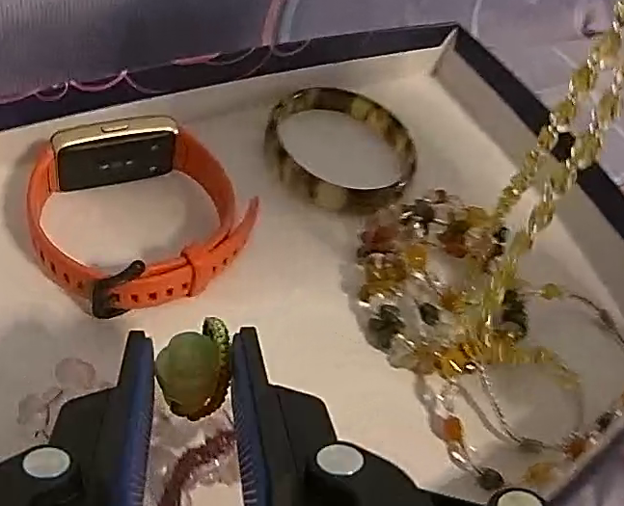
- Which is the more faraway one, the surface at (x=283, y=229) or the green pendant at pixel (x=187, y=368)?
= surface at (x=283, y=229)
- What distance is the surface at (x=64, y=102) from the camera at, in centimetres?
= 18.2
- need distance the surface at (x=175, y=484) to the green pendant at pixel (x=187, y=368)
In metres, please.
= 0.039
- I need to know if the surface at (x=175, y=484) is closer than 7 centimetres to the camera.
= no
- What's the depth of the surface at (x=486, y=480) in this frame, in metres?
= 0.168
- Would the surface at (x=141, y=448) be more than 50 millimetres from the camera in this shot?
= yes
